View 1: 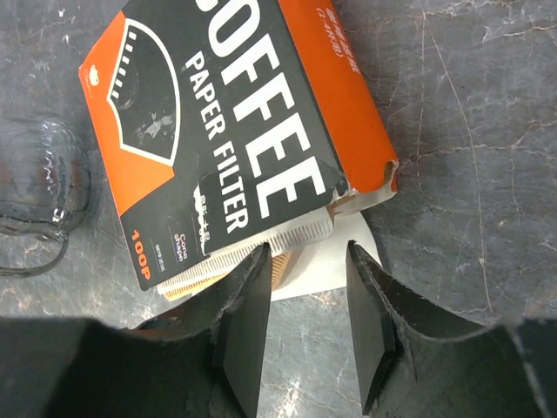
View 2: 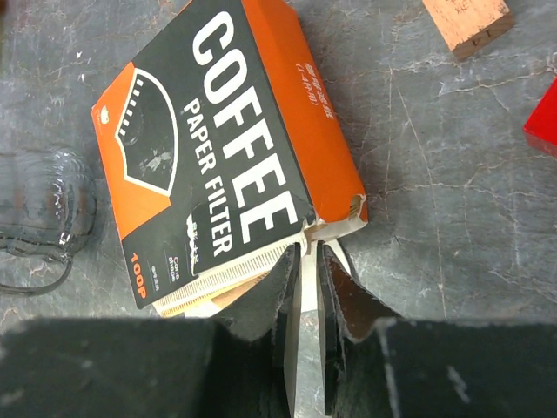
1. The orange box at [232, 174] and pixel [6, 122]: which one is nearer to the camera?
Closer: the orange box at [232, 174]
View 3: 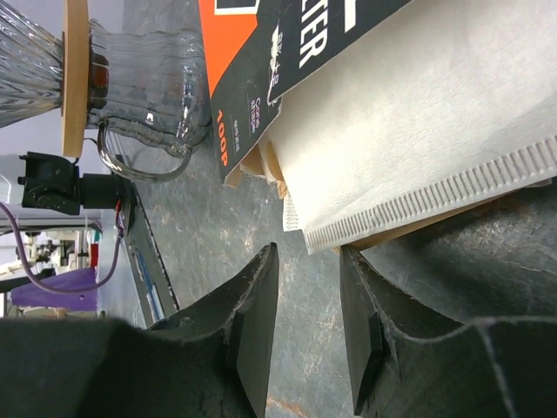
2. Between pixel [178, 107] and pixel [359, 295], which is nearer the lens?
Pixel [359, 295] is in front.
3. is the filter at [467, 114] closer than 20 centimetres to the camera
yes
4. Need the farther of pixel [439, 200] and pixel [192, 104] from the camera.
Pixel [192, 104] lies farther out.
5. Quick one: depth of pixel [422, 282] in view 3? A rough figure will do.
14 centimetres from the camera.
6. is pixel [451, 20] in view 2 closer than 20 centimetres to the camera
yes
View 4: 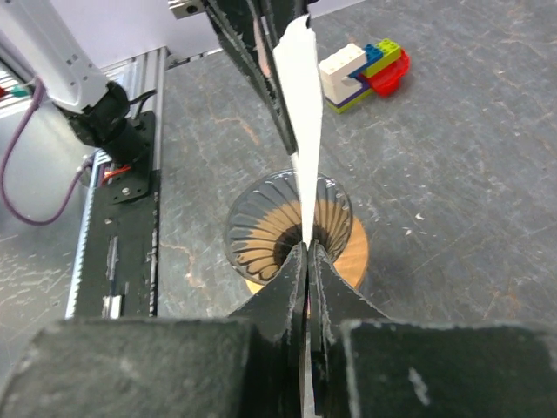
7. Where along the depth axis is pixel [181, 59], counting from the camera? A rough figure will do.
Somewhere near 85 centimetres.
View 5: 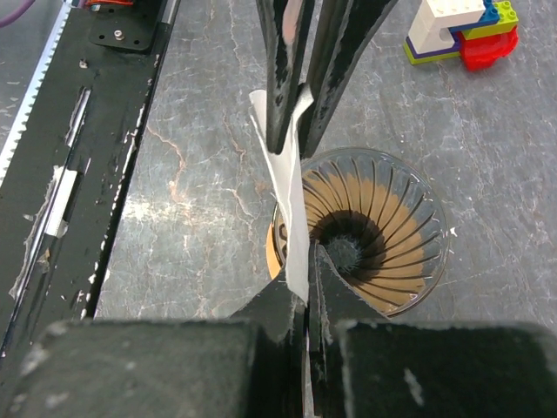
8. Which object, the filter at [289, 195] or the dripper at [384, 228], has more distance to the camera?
The dripper, by depth.
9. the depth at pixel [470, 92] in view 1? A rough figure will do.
Close to 14 centimetres.
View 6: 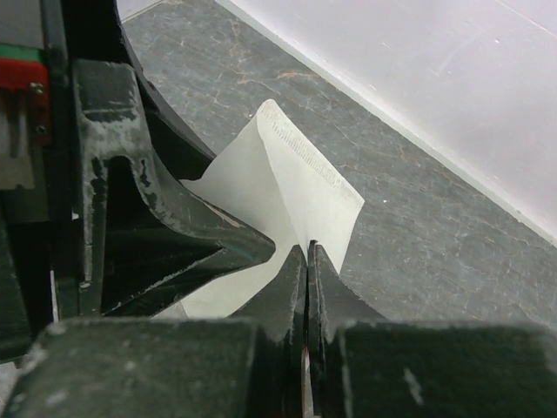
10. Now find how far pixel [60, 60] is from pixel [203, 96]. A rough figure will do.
That's roughly 57 centimetres.
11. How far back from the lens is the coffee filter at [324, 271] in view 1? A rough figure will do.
Somewhere near 19 centimetres.
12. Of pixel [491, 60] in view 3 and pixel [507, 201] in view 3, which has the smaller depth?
That would be pixel [491, 60] in view 3.
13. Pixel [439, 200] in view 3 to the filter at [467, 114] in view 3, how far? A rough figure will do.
2 centimetres or so.
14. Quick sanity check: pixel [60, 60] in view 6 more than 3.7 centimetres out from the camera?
yes
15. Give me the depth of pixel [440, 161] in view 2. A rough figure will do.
The depth is 17 centimetres.
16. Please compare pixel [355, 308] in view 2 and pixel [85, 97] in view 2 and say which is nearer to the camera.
Pixel [355, 308] in view 2.
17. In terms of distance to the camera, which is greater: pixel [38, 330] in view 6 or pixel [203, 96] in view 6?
Pixel [203, 96] in view 6 is farther.
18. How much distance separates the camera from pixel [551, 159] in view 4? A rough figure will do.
Roughly 43 centimetres from the viewpoint.
